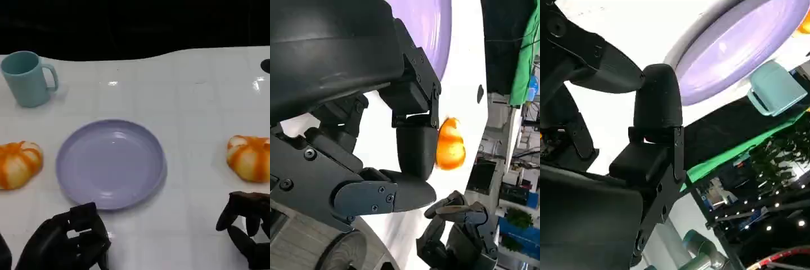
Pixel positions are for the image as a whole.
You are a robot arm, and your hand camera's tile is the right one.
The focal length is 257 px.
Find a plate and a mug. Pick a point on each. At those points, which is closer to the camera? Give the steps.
Plate: at (743, 34), depth ≈ 32.8 cm
Mug: at (773, 90), depth ≈ 49.9 cm
Comparison: 32.8 < 49.9
Answer: plate
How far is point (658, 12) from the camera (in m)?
0.20
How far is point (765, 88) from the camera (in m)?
0.51
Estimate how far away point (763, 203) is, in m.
4.72
